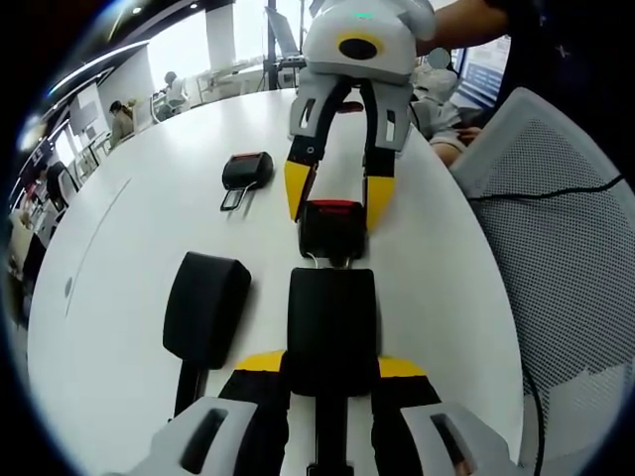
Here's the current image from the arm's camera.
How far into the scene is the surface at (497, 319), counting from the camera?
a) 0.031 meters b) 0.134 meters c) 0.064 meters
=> b
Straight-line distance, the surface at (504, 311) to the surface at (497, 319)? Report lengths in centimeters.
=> 1.4 centimeters
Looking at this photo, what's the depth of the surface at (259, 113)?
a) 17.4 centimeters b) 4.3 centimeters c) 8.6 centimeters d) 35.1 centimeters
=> d
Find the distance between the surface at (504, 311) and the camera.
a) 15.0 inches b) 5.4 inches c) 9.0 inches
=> b
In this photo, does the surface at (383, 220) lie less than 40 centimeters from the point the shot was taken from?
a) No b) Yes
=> b
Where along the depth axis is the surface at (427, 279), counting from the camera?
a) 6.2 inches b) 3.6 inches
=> a
